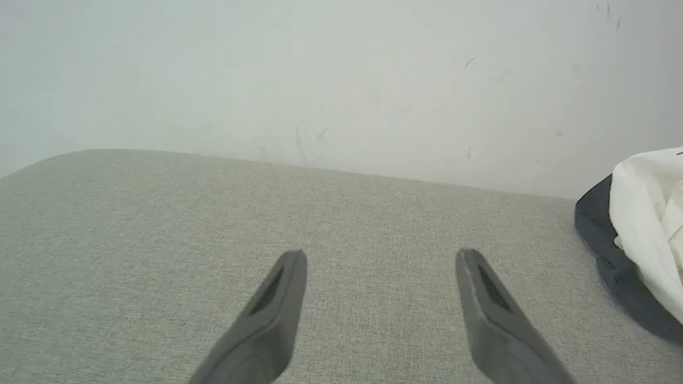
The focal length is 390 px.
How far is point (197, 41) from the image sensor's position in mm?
573

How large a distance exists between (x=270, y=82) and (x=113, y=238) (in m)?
0.33

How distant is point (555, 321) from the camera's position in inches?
9.46

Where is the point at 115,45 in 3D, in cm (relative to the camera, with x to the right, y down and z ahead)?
(-32.1, -20.9, 59.7)

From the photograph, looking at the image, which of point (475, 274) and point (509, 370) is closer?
point (509, 370)

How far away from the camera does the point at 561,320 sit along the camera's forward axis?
24.2cm

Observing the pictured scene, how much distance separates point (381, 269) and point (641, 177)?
0.21 m

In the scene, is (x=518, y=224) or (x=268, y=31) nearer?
(x=518, y=224)

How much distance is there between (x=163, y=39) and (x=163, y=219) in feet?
1.13

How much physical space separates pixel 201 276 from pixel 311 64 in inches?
14.52

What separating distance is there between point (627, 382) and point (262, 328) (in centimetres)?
23.7

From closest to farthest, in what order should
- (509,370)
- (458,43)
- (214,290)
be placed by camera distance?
1. (509,370)
2. (214,290)
3. (458,43)

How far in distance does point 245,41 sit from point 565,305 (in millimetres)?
511

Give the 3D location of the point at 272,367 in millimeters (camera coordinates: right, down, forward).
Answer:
(-14, 36, 80)

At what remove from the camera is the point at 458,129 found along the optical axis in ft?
1.85

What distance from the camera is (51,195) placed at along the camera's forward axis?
15.66 inches

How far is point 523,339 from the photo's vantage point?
68 millimetres

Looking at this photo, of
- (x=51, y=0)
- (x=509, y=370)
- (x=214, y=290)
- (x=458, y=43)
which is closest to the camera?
(x=509, y=370)

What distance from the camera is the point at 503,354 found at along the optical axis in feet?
0.23

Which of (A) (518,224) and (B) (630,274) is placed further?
(A) (518,224)

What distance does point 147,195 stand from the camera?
0.39m

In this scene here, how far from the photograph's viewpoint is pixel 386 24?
1.685 feet

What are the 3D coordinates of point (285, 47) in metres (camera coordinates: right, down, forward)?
(-0.076, -0.199, 0.554)
